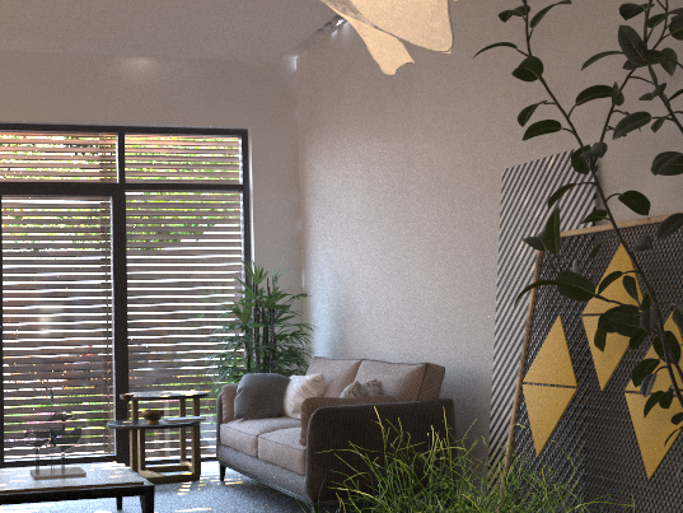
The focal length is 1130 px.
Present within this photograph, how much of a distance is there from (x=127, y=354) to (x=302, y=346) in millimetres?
1538

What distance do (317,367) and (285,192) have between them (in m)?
2.15

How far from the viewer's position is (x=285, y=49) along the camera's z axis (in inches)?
363

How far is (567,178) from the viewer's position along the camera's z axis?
5870 millimetres

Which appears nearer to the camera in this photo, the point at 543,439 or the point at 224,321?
the point at 543,439

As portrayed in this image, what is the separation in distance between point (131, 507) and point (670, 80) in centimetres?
430

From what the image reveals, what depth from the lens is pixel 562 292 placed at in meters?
4.74

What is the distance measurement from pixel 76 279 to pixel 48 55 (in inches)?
75.2

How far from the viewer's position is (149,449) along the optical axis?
9.60 meters

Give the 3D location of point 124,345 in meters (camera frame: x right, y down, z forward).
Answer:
(-1.86, 0.76, 9.51)

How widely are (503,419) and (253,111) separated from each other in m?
4.58

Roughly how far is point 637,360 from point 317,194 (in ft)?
16.1

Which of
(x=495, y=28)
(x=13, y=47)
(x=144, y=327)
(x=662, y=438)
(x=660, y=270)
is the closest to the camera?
(x=662, y=438)

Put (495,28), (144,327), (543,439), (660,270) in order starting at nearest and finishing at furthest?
1. (660,270)
2. (543,439)
3. (495,28)
4. (144,327)

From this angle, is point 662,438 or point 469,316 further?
point 469,316

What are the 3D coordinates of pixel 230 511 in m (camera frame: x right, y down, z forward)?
(-0.70, 1.60, 7.08)

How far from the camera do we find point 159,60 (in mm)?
9679

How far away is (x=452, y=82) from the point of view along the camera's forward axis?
7164mm

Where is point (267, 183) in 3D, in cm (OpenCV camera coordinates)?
(-66, -64, 995)

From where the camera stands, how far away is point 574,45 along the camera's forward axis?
584 cm

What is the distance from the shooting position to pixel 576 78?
5.83 meters

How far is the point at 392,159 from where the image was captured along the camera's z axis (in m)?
8.07

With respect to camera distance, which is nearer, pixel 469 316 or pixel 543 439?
pixel 543 439
